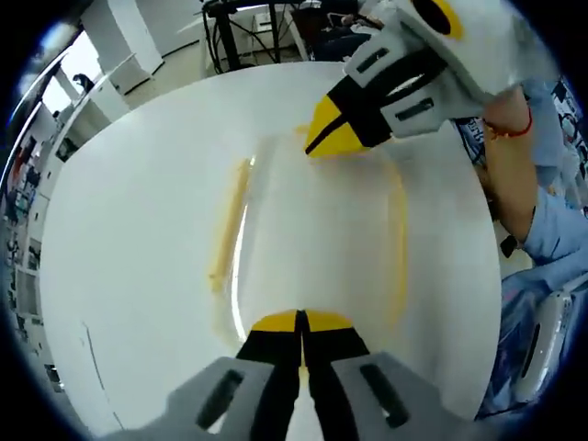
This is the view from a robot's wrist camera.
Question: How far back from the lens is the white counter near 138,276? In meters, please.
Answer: ~0.148 m

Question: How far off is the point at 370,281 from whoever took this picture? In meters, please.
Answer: ~0.139 m

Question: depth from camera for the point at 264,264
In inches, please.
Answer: ~5.8 in

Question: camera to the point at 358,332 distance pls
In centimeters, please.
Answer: ~12.7 cm

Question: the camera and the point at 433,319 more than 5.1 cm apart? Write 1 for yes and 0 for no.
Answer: 1

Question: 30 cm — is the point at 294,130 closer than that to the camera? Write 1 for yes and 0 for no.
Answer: 1

